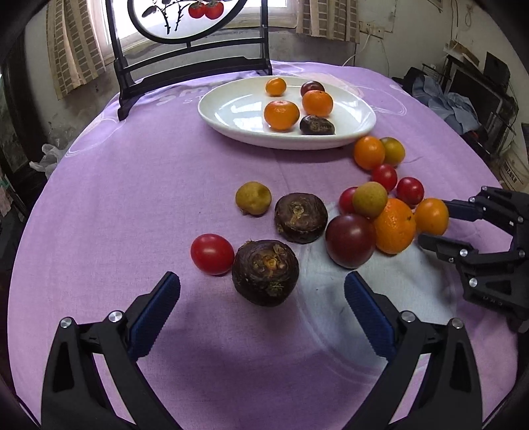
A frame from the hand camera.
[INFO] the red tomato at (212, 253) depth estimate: 12.7 centimeters
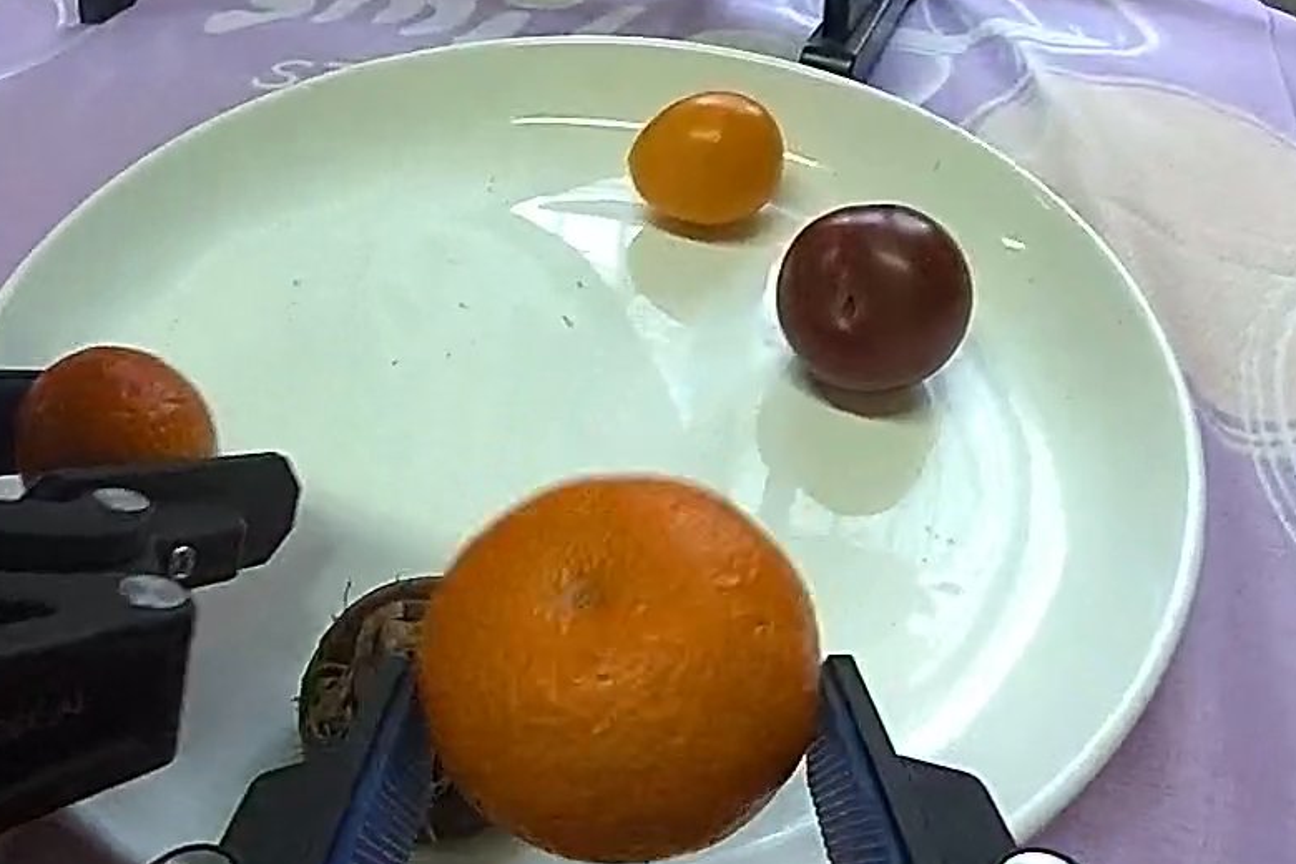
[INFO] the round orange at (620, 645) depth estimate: 9.9 centimeters
